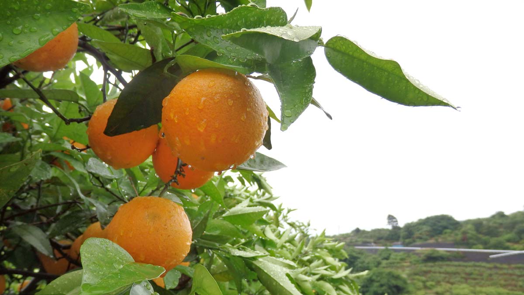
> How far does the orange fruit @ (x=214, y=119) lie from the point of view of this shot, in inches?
13 inches.
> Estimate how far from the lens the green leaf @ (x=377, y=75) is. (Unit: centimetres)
32 centimetres.
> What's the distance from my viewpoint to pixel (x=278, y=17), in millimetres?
304 millimetres.
